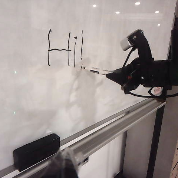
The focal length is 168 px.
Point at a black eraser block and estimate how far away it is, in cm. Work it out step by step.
Pixel: (36, 151)
Opposite edges: (31, 142), (41, 160)
Size in the image = √((41 − 31)² + (160 − 142)²) = 21 px
True size ≈ 5.6 cm
Distance from the camera = focal length × true size ÷ size in the image = 168 × 5.6 ÷ 21 = 44.8 cm
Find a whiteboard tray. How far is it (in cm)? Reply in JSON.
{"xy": [123, 124], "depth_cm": 72.4}
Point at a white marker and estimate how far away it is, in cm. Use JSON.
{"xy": [101, 71], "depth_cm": 47.9}
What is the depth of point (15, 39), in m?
0.34
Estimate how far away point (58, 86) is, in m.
0.46
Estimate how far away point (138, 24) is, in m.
0.68
